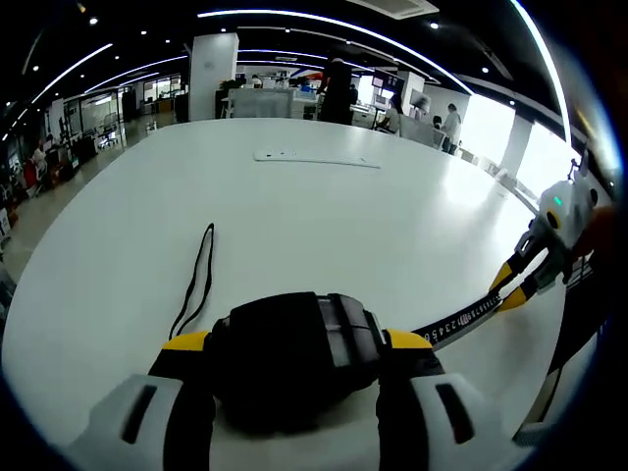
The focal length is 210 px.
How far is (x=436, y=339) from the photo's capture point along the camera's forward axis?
0.140 meters

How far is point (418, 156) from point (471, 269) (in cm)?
65.2

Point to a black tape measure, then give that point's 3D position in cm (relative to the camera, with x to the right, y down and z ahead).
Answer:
[295, 358], at (-0.3, 3.9, 6.1)

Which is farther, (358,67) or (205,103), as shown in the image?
(358,67)

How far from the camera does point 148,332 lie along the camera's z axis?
11.8cm

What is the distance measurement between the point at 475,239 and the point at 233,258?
0.402 meters

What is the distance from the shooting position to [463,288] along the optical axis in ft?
0.648

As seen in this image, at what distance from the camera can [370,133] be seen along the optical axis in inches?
33.30

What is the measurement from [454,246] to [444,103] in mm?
6659

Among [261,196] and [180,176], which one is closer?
[261,196]

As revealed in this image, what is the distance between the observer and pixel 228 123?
69.3 centimetres

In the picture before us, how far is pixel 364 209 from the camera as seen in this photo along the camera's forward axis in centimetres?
29.4

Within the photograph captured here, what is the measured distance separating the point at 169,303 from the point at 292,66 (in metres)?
7.055

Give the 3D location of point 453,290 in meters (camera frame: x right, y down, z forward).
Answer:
(0.175, 0.060, 0.194)

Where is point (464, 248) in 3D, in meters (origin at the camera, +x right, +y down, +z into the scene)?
(0.257, 0.014, 0.263)

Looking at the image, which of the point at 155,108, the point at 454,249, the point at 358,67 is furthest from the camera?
the point at 358,67

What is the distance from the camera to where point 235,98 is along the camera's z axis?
1.210 m

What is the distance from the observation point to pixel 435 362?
0.212 ft
